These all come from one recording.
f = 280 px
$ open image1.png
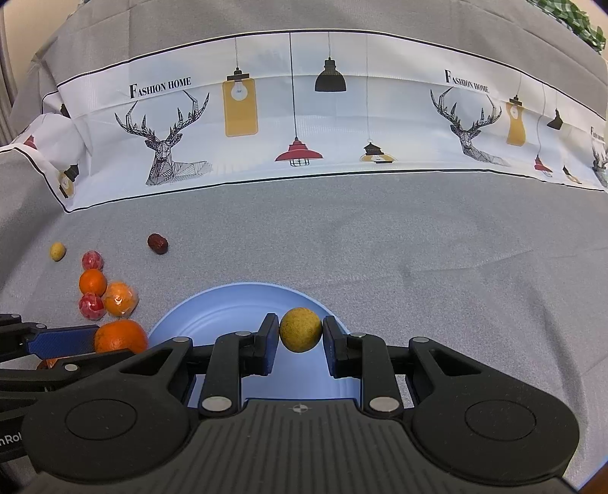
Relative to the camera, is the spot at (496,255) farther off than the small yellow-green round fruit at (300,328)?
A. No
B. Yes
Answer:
B
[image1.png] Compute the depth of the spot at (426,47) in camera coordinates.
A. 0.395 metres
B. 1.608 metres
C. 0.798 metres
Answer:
A
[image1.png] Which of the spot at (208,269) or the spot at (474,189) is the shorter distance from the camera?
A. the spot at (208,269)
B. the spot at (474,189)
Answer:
A
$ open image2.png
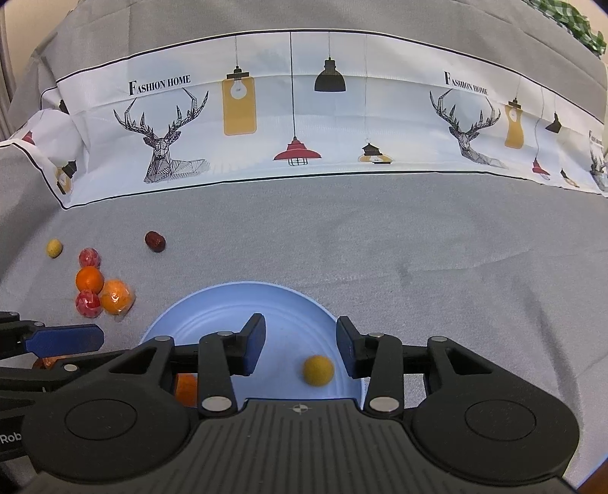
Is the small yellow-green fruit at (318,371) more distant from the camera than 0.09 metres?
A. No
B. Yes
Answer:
B
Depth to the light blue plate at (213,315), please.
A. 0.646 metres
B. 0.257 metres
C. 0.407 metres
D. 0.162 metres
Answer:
B
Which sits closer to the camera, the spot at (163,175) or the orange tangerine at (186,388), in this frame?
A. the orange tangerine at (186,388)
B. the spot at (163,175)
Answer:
A
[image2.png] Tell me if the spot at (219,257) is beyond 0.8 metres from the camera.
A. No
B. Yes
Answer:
A
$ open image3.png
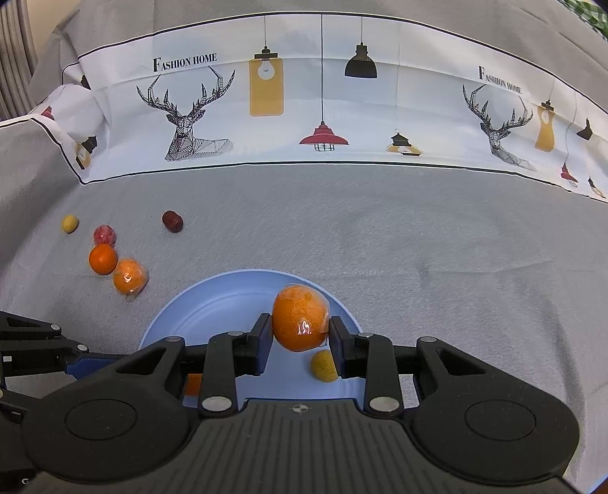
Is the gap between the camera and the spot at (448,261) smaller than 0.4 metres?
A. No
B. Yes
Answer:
B
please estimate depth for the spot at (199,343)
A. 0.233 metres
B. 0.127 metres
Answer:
A
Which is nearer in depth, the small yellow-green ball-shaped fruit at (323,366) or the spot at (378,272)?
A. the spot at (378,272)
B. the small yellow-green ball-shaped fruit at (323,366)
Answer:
B
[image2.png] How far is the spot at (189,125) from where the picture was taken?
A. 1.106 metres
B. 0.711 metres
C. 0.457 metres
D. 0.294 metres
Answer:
C
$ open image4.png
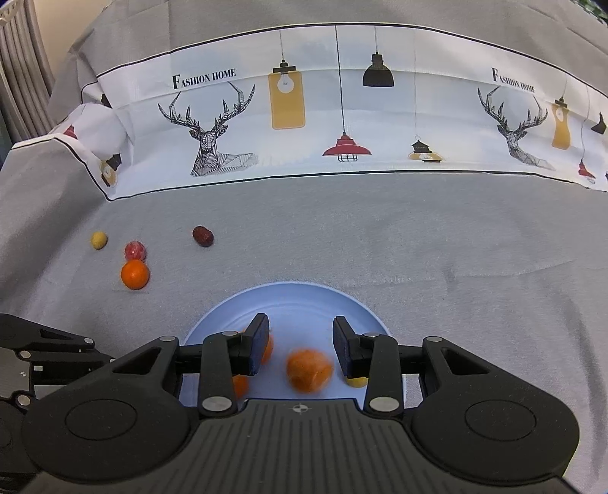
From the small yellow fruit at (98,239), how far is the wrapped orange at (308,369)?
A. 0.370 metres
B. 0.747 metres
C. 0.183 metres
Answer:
A
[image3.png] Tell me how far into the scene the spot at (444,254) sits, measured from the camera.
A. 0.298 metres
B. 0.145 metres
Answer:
A
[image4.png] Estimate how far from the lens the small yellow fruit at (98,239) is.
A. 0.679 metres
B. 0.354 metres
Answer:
B
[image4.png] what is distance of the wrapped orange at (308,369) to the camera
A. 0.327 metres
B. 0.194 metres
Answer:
B
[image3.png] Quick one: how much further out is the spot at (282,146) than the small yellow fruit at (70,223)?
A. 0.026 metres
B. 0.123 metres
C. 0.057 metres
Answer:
B
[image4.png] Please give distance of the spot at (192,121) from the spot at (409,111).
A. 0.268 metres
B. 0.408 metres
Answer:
B
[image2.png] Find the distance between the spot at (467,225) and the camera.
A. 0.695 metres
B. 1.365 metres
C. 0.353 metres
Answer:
C
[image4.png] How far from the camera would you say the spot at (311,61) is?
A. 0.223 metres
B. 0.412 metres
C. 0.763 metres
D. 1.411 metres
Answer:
B
